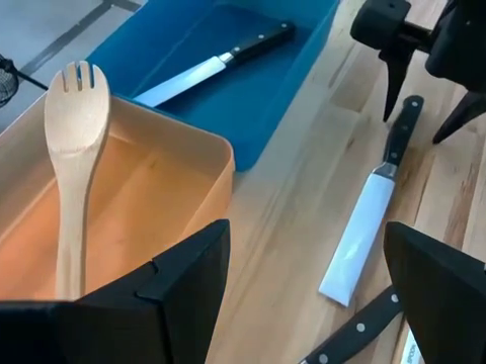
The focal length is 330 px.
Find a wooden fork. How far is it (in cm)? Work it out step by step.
Location: (74, 152)
Edges: (55, 290), (82, 61)
Span in the image = sqrt((82 - 55)^2 + (290 - 61)^2) = 231 px
Physical span ≈ 19.8 cm
Distance = focal length * physical span / span in the image = 330 * 19.8 / 231 = 28.3 cm
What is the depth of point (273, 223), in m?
0.30
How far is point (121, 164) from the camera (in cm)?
33.1
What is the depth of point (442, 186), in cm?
32.1
